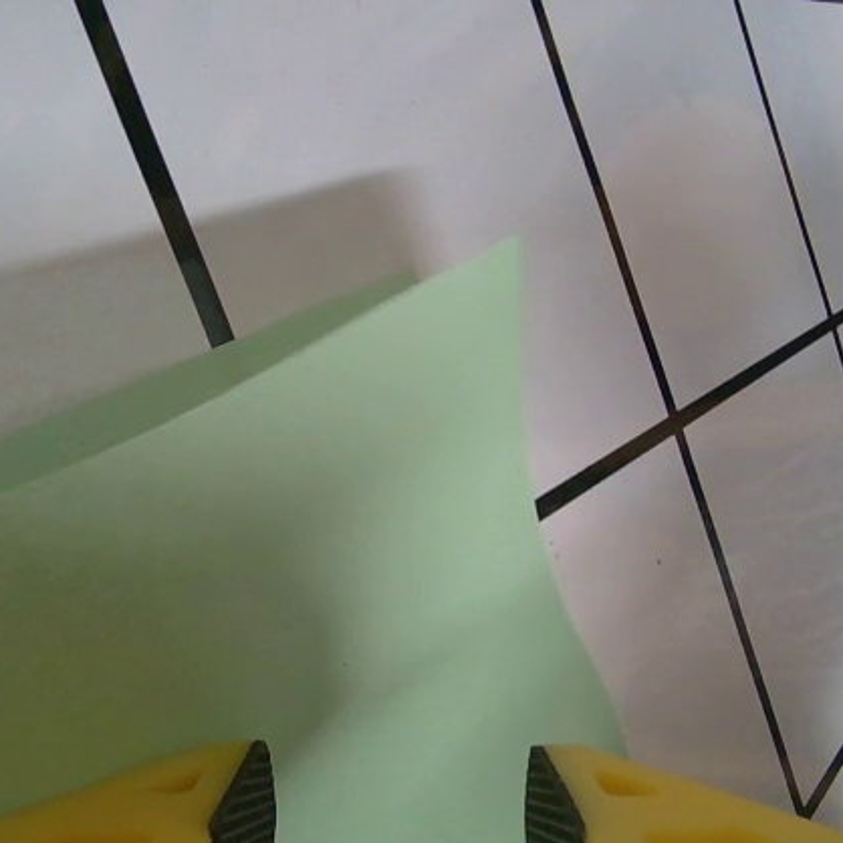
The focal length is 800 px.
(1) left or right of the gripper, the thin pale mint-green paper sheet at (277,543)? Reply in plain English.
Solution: Confirmed: left.
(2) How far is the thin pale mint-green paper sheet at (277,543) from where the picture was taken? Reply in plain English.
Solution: Looks like 0.105 m.
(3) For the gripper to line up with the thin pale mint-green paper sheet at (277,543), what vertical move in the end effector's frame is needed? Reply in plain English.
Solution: Approximately 0.019 m up.
